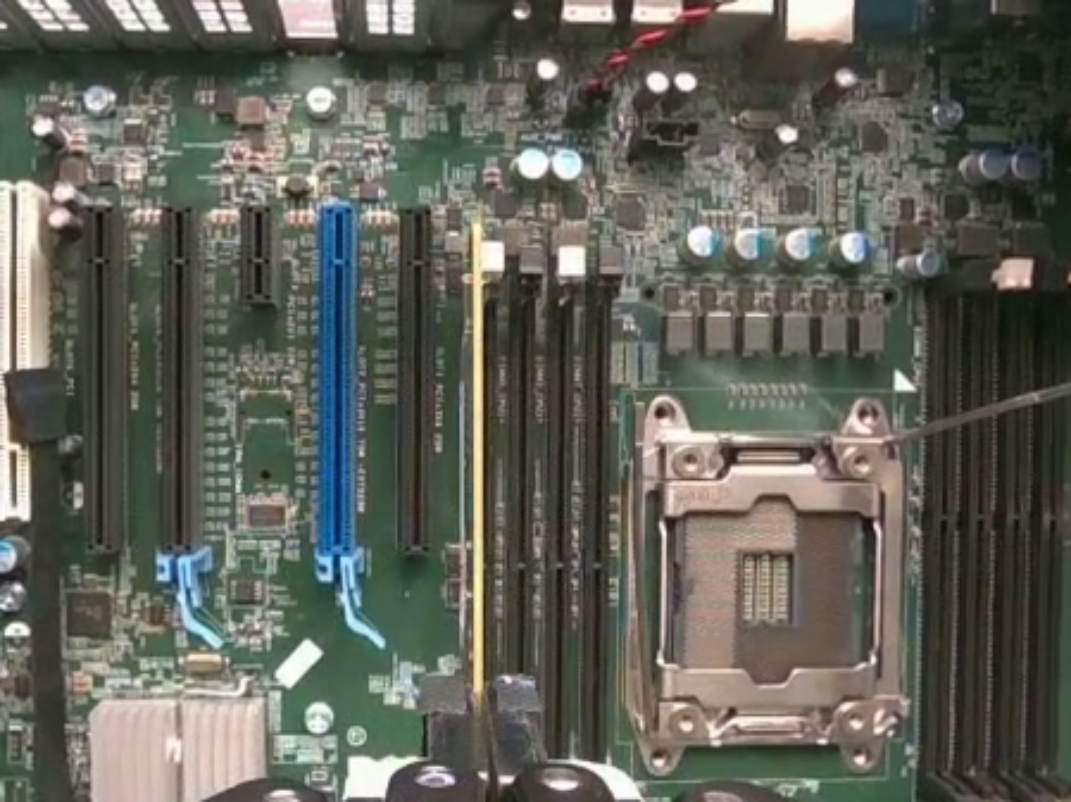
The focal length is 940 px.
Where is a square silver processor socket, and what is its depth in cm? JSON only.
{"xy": [765, 586], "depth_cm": 25.4}
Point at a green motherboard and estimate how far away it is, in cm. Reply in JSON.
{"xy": [262, 148], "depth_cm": 25.1}
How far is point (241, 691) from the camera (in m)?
0.247
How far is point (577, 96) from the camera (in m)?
0.240
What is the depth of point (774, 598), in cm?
25.4
